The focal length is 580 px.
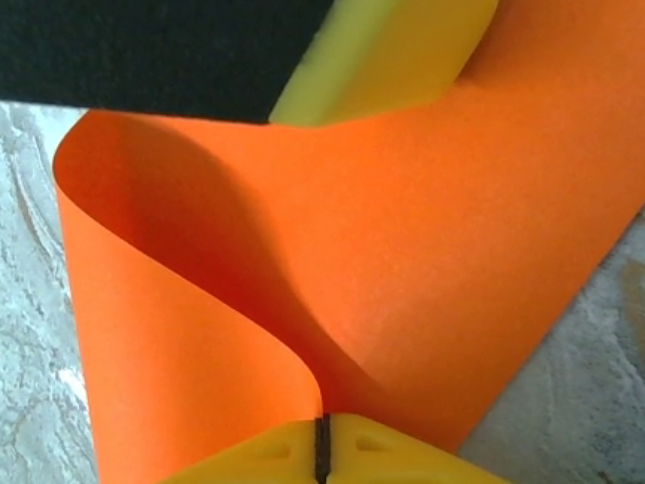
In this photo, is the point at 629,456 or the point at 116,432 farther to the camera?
the point at 116,432

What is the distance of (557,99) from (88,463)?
124 mm

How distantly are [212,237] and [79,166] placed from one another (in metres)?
0.031

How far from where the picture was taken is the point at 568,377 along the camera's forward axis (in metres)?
0.083

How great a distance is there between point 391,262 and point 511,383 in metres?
0.025

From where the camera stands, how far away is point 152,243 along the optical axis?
0.370ft

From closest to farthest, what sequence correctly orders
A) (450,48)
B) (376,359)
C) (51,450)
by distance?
(450,48) < (376,359) < (51,450)

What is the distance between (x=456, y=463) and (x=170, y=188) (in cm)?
7.0

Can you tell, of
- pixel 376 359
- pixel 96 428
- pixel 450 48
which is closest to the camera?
pixel 450 48

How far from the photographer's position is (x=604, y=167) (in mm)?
78

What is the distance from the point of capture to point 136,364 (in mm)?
108

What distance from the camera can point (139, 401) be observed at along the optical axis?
10.9 centimetres

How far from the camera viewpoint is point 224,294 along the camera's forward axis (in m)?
0.108

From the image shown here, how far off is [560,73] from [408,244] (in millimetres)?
33

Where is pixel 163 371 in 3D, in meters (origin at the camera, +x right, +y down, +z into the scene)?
(-0.029, 0.023, 0.105)

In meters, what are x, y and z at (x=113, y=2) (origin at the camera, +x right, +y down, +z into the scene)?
(-0.016, -0.018, 0.043)

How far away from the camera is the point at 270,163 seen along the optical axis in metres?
0.101

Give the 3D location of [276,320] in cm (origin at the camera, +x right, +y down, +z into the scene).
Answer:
(-0.8, 1.4, 10.4)

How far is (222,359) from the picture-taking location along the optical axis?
0.341 ft

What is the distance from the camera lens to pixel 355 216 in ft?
0.311

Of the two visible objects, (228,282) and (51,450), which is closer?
(228,282)

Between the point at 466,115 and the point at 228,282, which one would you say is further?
the point at 228,282

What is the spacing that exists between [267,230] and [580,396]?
0.056m
